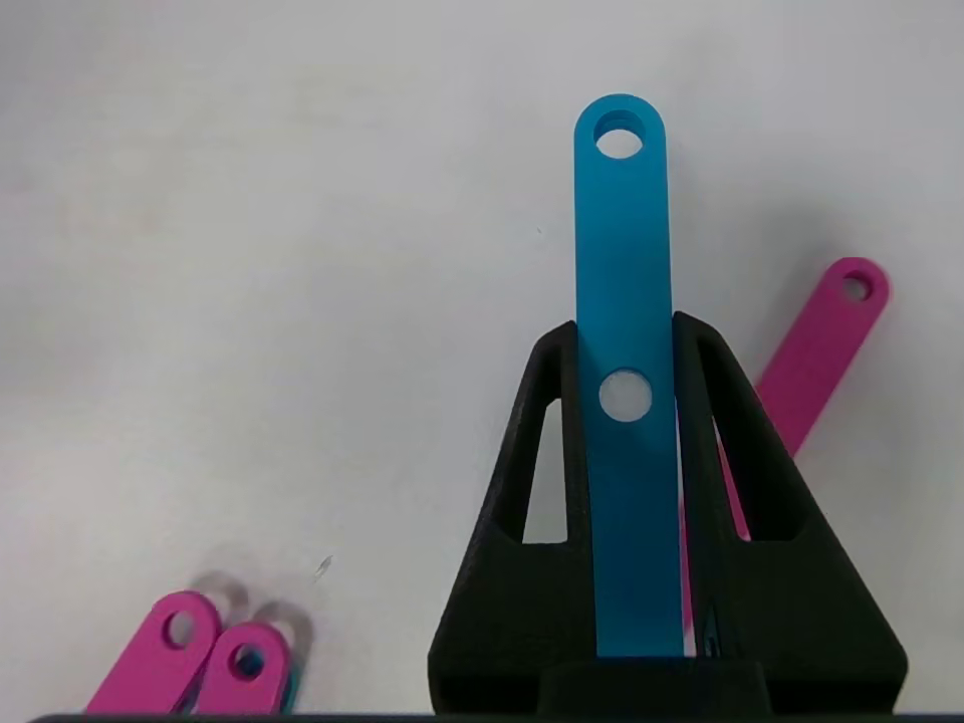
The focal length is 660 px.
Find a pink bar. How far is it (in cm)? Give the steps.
Location: (148, 684)
Opposite edges: (128, 643), (192, 685)
Span in pixels = √((192 - 128)² + (685 - 643)²) = 77 px
Physical span ≈ 2.0 cm
Depth = focal length · physical span / span in pixels = 660 · 2.0 / 77 = 17.1 cm
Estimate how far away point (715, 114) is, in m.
0.190
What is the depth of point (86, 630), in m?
0.179
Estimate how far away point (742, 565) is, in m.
0.082
